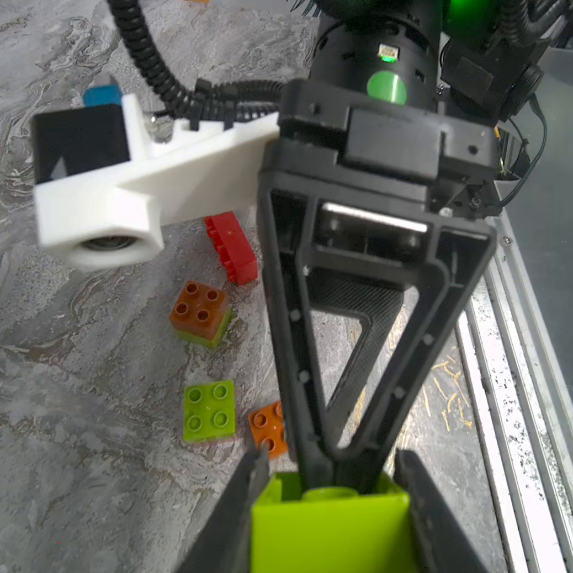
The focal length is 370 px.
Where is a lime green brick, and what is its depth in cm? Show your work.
Location: (212, 398)
Opposite edges: (183, 413), (235, 409)
Apparent span = √((235 - 183)² + (413 - 409)²) = 52 px
Physical span ≈ 3.2 cm
Depth = focal length · physical span / apparent span = 370 · 3.2 / 52 = 22.8 cm
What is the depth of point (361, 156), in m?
0.10
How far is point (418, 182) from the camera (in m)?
0.10
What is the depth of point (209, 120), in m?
0.13
